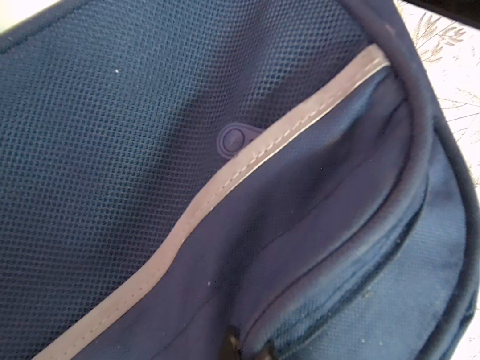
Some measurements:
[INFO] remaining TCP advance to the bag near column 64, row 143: 0.05 meters
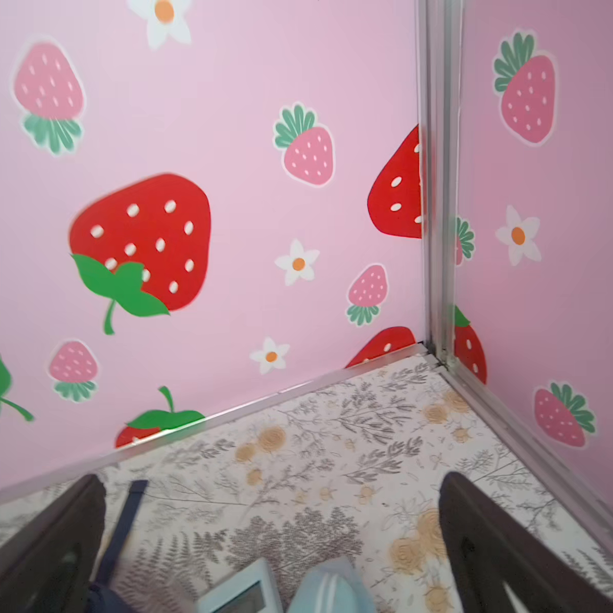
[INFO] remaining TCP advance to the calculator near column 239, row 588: 0.11 meters
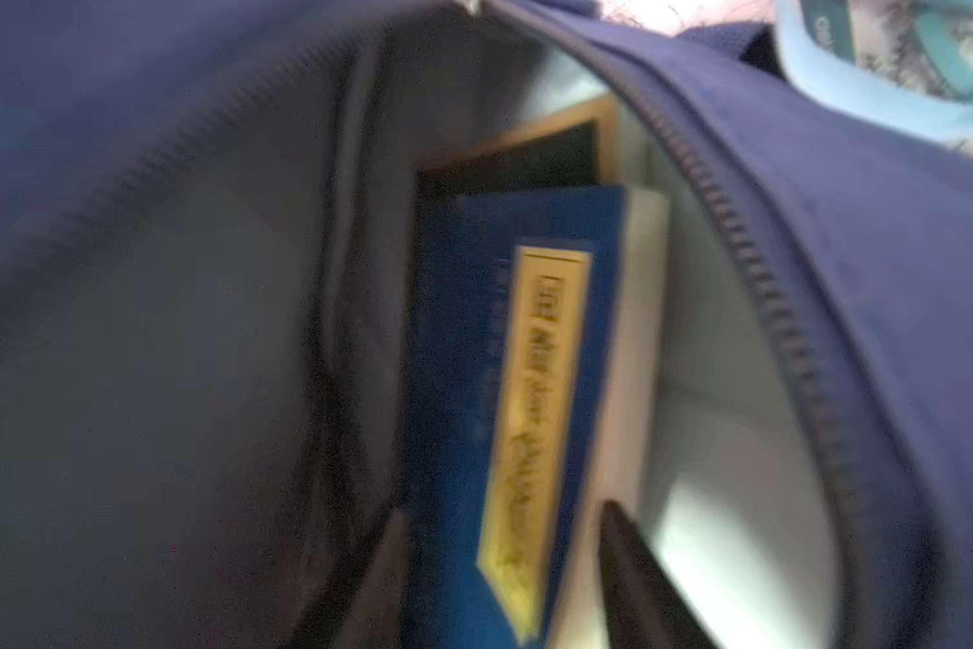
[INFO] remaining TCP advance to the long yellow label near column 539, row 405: 0.02 meters
